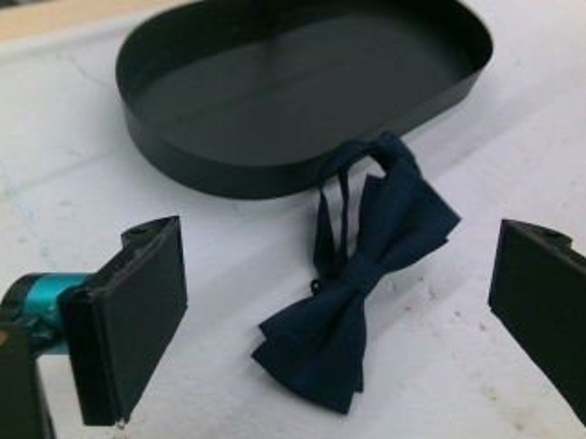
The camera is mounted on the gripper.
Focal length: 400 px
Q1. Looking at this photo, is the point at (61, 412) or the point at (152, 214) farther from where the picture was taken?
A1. the point at (152, 214)

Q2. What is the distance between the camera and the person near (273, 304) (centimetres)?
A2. I can't spot any person.

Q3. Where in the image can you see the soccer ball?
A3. I don't see the soccer ball anywhere in the frame.

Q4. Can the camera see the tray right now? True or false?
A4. true

